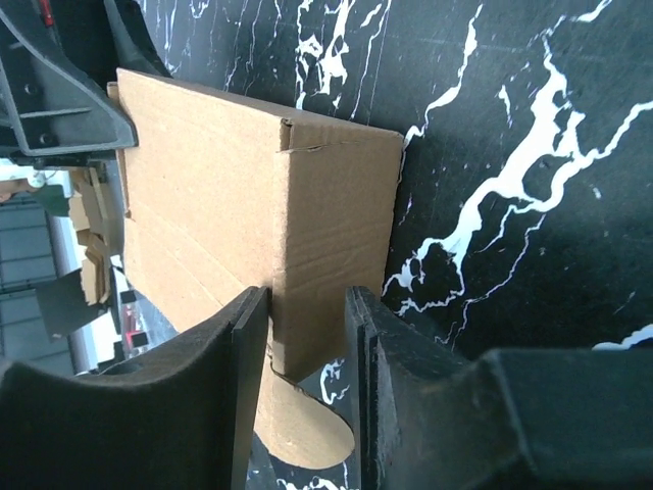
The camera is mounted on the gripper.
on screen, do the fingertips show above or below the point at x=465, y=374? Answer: above
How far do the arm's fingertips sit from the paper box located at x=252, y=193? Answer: around 4.1 centimetres
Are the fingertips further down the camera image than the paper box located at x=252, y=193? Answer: yes
